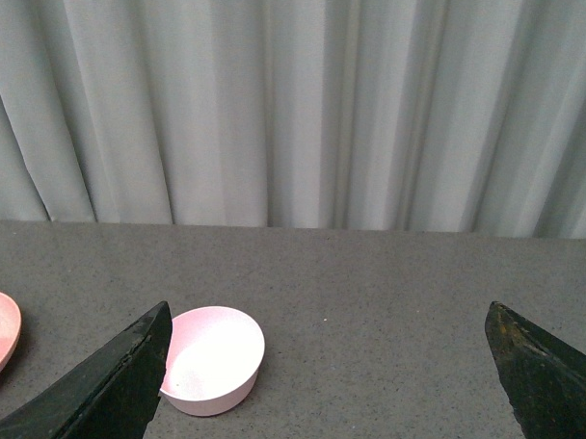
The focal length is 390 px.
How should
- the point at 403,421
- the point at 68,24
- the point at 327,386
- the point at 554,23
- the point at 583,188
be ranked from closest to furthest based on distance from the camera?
the point at 403,421
the point at 327,386
the point at 68,24
the point at 554,23
the point at 583,188

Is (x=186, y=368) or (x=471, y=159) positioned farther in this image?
(x=471, y=159)

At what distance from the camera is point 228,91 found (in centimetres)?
57.9

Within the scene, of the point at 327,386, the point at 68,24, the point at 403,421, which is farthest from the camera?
the point at 68,24

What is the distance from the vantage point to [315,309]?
1.706ft

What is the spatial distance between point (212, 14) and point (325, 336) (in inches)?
17.79

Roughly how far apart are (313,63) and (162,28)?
223 mm

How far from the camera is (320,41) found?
1.804 feet

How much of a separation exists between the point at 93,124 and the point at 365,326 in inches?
20.00

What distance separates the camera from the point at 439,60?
60.0cm

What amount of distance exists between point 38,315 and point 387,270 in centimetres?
50.0

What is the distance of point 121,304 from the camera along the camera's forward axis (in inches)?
20.57

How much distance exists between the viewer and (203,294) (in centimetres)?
54.4

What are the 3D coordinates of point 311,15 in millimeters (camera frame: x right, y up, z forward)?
(26, 284, 535)

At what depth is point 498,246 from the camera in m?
0.661

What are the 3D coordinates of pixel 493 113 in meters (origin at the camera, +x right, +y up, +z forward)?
(0.316, 0.167, 0.604)

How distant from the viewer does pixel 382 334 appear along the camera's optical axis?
1.576 ft

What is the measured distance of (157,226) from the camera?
2.303 feet

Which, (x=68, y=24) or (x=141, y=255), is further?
(x=141, y=255)

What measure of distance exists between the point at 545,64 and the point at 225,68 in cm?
48.3

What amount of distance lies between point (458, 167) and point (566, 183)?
206 millimetres

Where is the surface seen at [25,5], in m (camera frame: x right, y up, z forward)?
(-0.372, 0.299, 0.531)
